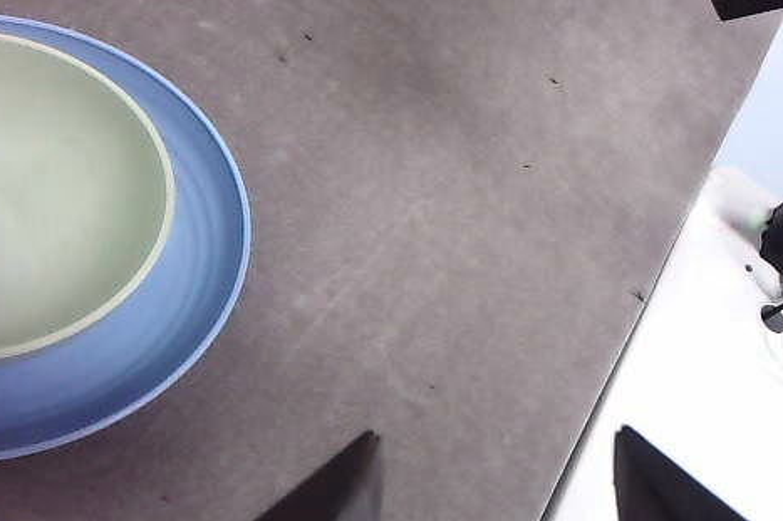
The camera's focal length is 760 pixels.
<question>Suppose you drive the end effector forward by 0.084 metres. Would you still come up short of the bowl at (44, 195)?
A: Yes
B: No</question>
<answer>A: Yes</answer>
<question>Check whether the bowl at (44, 195) lies right of the TCP.
A: Yes
B: No</question>
<answer>B: No</answer>
